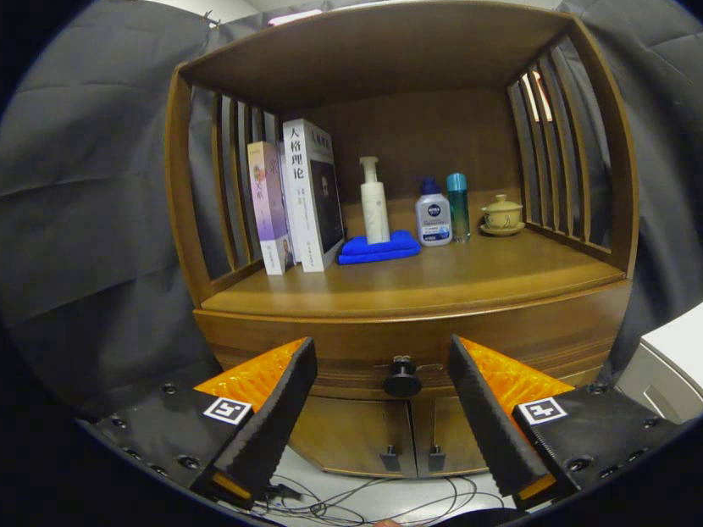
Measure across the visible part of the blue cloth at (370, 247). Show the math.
Physical span: about 12.4 cm
Edges: (342, 252), (417, 241)
Span in pixels = sqrt((417 - 342)^2 + (252 - 241)^2) = 76 px
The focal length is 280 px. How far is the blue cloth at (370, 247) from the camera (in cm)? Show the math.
Distance from the camera = focal length * physical span / span in pixels = 280 * 12.4 / 76 = 45.7 cm
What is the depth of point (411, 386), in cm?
22.1
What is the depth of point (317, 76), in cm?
40.4
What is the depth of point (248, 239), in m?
0.42
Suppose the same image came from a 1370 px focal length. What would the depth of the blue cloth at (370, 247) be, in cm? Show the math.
Distance from the camera = focal length * physical span / span in pixels = 1370 * 12.4 / 76 = 223.5 cm
